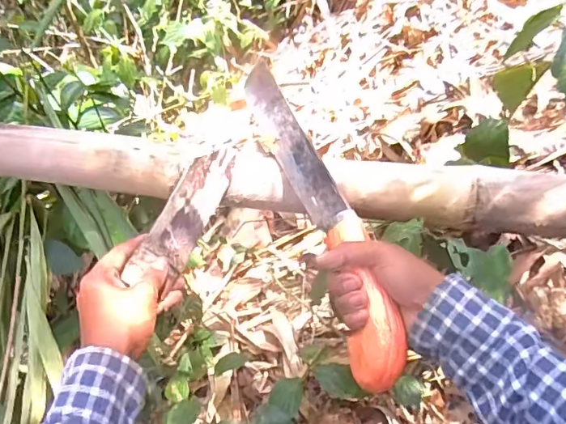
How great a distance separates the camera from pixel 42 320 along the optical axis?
0.611m

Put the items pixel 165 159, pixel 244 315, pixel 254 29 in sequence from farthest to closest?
pixel 254 29 > pixel 244 315 > pixel 165 159

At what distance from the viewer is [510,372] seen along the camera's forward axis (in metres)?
0.354

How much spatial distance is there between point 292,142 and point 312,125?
0.892 m

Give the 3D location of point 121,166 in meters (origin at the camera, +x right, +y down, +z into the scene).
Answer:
(-0.191, -0.054, 0.553)

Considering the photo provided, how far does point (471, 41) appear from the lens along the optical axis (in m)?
1.221

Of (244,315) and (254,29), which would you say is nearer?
(244,315)

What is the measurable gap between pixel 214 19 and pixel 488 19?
98.1 centimetres

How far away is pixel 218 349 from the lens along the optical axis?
1017mm

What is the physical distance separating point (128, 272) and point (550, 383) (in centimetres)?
36.2

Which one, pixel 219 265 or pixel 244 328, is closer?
pixel 244 328

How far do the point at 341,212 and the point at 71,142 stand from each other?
1.107 feet

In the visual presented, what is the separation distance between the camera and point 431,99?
103.2 cm

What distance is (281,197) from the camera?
53.4 cm

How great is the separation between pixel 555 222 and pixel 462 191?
3.84 inches

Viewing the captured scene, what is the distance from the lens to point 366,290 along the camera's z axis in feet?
1.340

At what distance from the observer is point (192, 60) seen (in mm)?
1864

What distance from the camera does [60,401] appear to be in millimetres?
328

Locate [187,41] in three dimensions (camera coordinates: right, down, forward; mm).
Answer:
(-376, -670, 1840)

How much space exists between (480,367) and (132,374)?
0.270 meters

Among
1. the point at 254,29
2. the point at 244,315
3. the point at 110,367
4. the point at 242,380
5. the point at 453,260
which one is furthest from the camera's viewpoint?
the point at 254,29

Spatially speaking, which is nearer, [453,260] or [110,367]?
[110,367]

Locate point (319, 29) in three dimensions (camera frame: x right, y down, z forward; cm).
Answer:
(12.5, -63.1, 163.0)
